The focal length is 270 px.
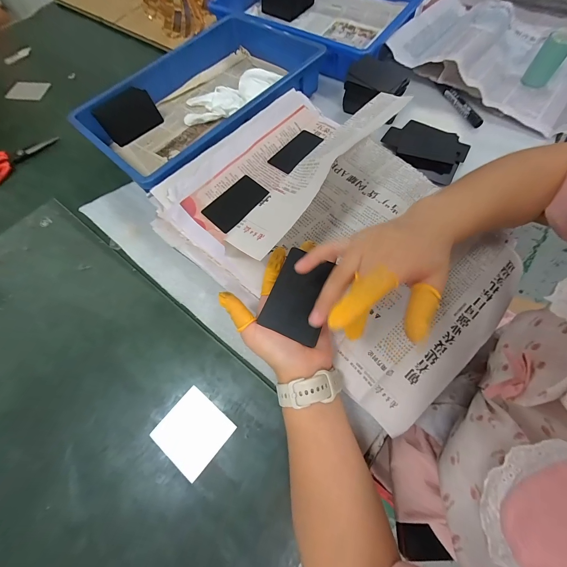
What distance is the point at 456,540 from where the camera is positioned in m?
0.193

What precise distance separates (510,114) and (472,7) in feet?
0.983

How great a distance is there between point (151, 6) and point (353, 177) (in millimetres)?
700

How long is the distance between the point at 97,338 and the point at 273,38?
57.4cm

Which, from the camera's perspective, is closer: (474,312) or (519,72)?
(474,312)

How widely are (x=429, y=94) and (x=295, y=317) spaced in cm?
49.3

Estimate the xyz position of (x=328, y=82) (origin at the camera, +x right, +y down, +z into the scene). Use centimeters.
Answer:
(8.7, -38.1, 52.3)

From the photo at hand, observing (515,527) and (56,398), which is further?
(56,398)

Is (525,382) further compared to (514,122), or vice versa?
(514,122)

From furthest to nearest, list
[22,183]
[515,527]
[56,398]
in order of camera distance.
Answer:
[22,183] > [56,398] > [515,527]

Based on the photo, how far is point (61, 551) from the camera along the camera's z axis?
26.6 cm

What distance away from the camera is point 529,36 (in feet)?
1.691

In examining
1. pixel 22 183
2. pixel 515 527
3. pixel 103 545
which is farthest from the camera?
pixel 22 183

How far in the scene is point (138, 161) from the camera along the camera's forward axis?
18.30 inches

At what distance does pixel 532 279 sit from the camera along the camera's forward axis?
1.116m

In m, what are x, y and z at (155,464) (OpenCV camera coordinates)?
(-0.138, 0.195, 0.295)

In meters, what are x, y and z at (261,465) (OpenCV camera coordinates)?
(-0.023, 0.191, 0.286)

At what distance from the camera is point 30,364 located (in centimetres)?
34.1

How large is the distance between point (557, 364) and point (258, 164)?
1.265 ft

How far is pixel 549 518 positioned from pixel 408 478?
0.242 metres

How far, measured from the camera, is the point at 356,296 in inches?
7.44

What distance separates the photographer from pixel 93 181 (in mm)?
466

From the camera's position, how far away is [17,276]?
15.65 inches
